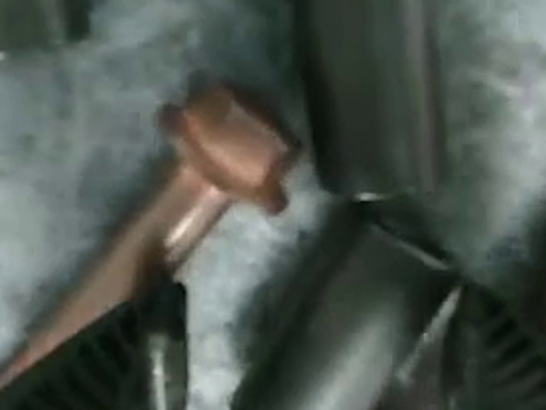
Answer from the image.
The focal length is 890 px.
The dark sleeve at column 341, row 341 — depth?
Estimated at 119mm.

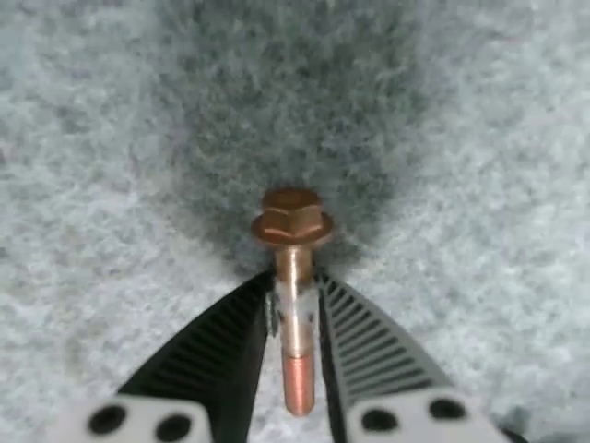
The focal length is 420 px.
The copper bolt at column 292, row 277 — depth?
Estimated at 106mm.

